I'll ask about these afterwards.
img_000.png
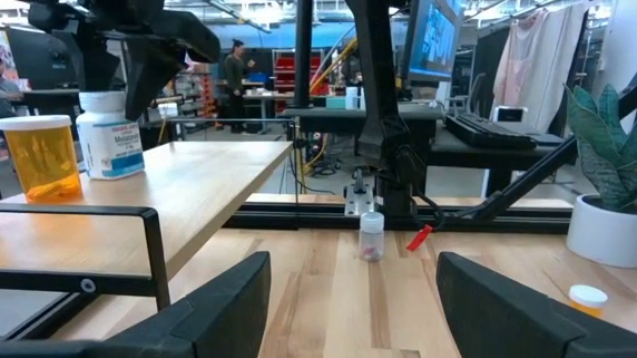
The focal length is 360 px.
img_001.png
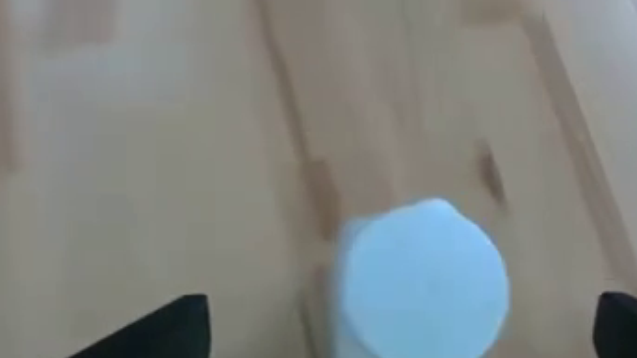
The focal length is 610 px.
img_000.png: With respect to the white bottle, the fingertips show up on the right side of the frame.
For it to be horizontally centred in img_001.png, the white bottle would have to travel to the left.
